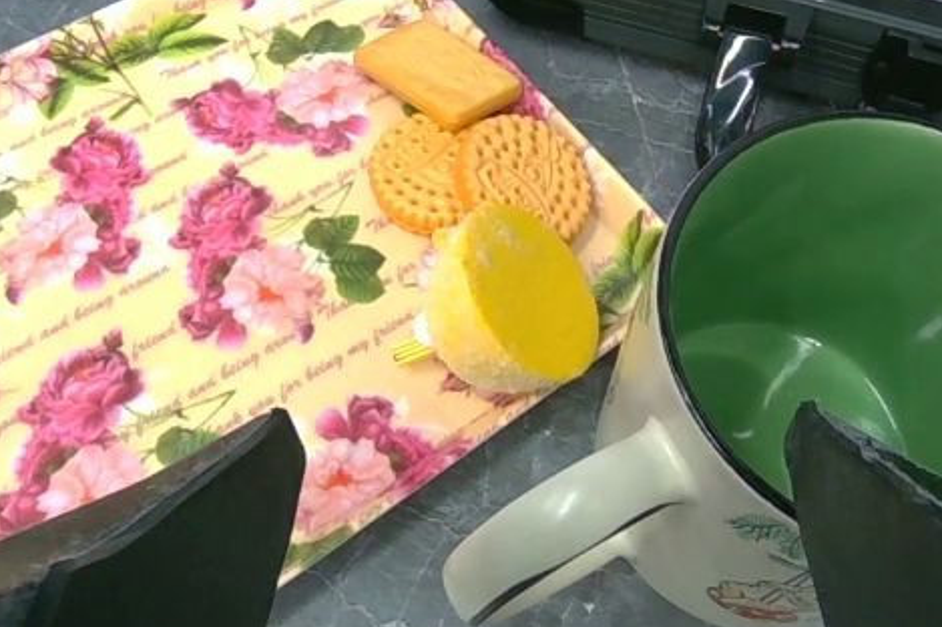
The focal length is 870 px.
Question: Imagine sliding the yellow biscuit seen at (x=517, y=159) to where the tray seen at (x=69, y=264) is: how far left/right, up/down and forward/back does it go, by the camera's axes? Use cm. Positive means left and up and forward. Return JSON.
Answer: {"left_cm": 14.5, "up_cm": -3.5, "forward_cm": -0.6}

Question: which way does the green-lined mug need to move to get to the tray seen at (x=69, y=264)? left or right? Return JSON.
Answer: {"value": "left"}

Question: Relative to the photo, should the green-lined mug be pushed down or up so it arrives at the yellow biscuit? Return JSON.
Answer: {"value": "up"}

